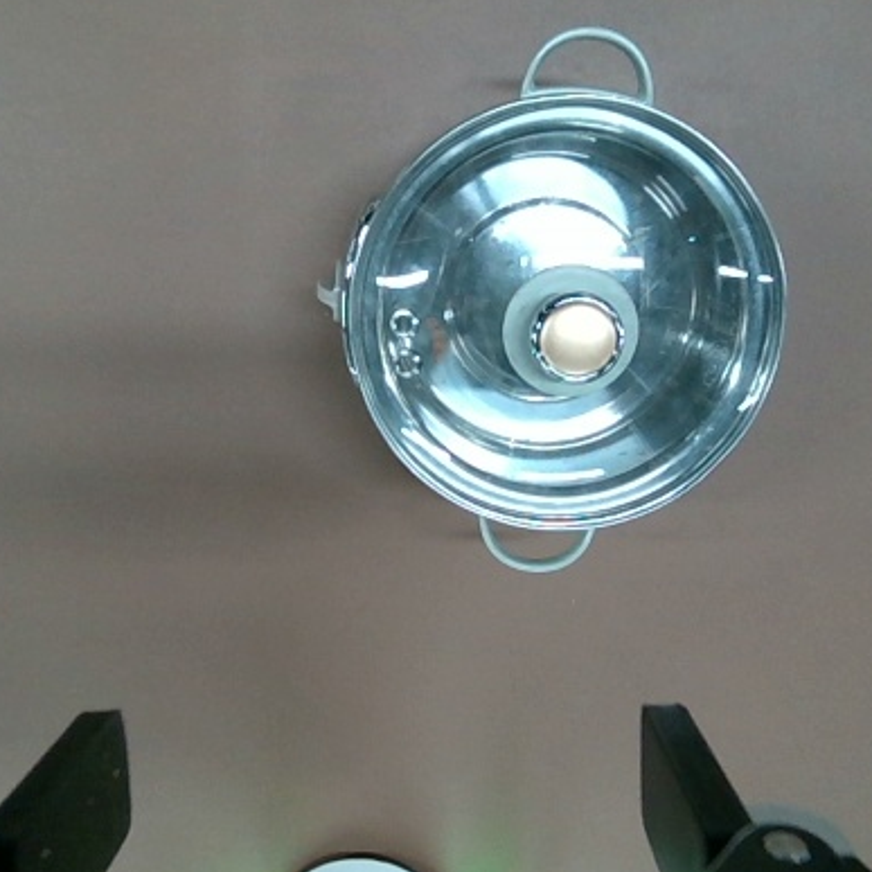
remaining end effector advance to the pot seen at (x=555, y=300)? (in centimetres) 28.4
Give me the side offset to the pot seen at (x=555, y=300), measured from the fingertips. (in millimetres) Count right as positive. 70
